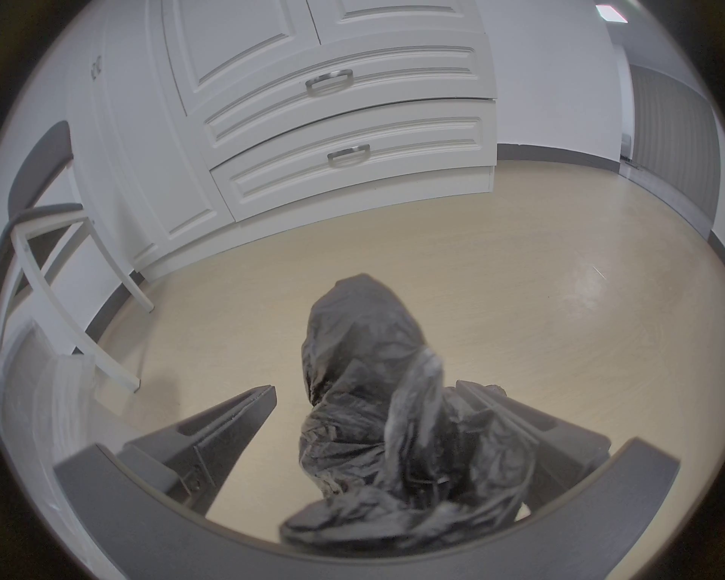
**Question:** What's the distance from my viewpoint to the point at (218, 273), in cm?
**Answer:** 49.3

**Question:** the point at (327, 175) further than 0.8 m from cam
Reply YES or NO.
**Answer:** NO

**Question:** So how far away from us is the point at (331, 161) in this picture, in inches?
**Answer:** 17.4

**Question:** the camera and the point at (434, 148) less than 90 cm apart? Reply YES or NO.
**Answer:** YES

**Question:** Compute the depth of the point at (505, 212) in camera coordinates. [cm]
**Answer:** 38.5

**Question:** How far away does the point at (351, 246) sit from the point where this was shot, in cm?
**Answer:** 40.6

